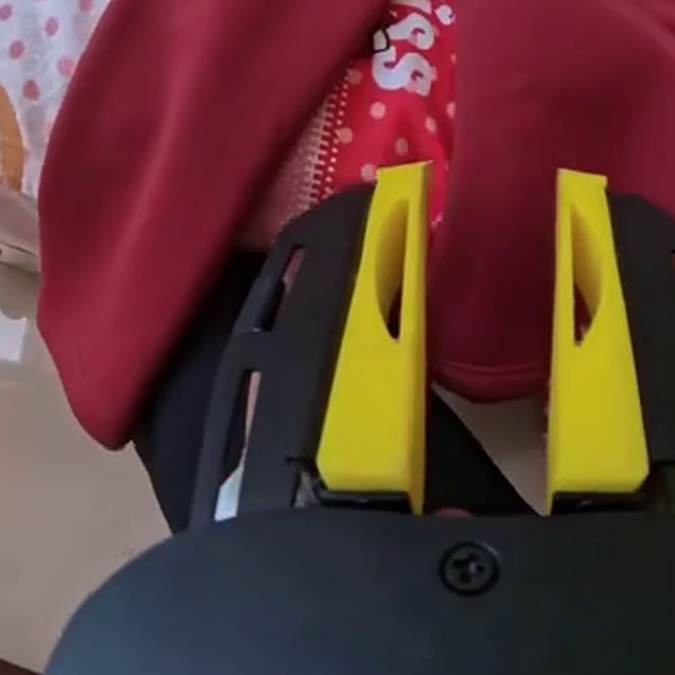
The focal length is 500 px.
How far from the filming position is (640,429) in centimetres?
6.5

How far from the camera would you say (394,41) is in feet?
0.795

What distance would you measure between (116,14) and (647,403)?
0.273 metres

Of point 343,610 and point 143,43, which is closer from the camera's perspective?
point 343,610

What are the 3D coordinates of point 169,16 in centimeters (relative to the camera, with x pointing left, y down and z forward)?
(9.8, -15.3, 22.0)

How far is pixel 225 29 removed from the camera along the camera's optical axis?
0.705 ft

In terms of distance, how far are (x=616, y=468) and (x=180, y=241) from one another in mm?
206

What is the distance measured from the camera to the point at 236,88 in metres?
0.224

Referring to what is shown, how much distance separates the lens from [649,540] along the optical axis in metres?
0.051

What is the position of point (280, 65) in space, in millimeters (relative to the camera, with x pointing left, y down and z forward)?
(35, -132, 228)

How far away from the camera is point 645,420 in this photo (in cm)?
6.6

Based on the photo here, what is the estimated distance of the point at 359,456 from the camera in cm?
7.5

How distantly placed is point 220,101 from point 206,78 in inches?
0.52

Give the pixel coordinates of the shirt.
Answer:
(591, 25)

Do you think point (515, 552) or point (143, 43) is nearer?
point (515, 552)

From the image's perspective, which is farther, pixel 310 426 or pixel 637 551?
pixel 310 426

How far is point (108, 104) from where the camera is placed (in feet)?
0.718

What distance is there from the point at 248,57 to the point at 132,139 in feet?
0.231
